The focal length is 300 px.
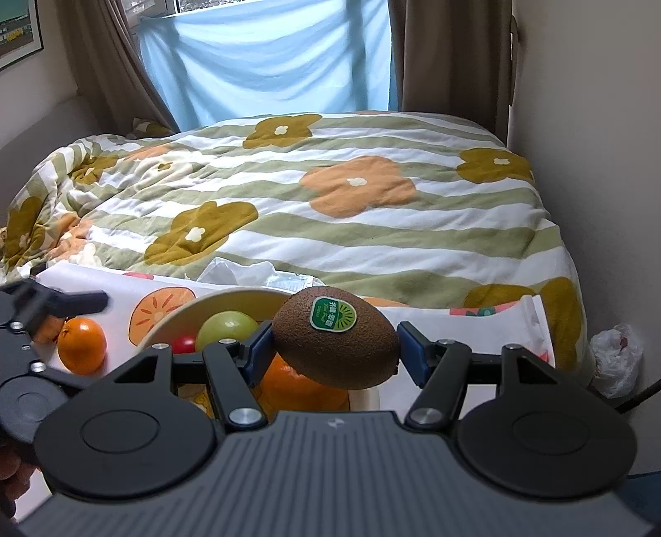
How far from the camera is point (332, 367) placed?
116 mm

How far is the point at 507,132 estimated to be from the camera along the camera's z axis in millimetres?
1070

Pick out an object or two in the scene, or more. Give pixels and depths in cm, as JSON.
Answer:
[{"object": "bowl", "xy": [174, 326], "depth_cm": 23.4}, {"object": "printed cloth", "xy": [124, 285], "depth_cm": 31.7}, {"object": "kiwi", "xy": [336, 343], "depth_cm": 11.6}]

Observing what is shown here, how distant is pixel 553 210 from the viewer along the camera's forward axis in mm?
794

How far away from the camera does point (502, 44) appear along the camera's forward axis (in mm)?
843

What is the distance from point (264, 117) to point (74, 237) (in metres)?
0.867

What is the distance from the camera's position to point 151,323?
0.272m

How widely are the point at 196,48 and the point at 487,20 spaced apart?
1344 mm

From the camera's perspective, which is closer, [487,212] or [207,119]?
[487,212]

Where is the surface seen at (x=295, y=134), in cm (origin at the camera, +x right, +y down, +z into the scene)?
(-13.2, -41.0, 99.9)

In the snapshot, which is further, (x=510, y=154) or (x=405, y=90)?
(x=405, y=90)

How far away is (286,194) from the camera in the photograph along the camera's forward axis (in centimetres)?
73.6

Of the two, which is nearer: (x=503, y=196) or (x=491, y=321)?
(x=491, y=321)

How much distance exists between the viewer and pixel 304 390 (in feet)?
0.566

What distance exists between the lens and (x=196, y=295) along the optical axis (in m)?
0.299

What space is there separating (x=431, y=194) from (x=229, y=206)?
48.7 centimetres

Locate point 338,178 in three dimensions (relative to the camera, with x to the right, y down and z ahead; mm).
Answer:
(11, -190, 769)

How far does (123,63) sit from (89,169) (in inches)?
25.36
